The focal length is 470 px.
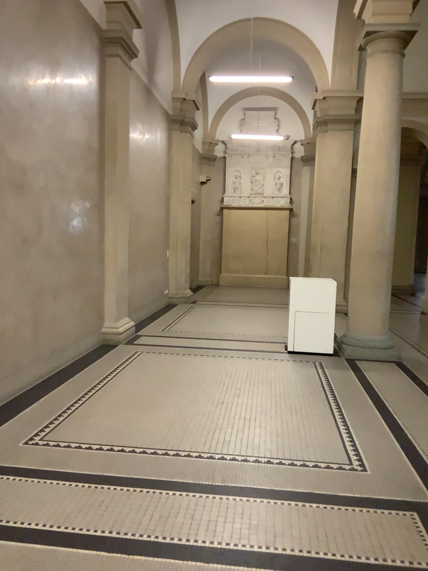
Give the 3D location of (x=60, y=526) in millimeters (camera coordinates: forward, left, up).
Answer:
(2430, 796, -1247)

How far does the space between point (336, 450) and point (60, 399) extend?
2452 mm

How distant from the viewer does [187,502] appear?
8.81 ft

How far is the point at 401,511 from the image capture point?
2.65 metres

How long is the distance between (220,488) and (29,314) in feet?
8.87

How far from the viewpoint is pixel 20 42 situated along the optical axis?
4.12 m

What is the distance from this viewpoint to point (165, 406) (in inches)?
165

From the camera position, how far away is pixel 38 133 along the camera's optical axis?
4.50 m

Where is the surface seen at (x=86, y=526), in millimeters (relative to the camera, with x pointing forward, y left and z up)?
(2436, 660, -1250)

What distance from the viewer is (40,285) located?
4.75m

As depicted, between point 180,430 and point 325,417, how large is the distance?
4.13 ft

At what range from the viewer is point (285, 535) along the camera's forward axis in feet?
7.87

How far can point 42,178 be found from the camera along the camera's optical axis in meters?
4.65

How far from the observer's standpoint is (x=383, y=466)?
319cm

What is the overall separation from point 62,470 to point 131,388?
5.36 ft

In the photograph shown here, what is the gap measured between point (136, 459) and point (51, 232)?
2.67 m

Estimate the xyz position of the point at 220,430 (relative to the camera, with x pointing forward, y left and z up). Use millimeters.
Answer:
(3688, -45, -1144)
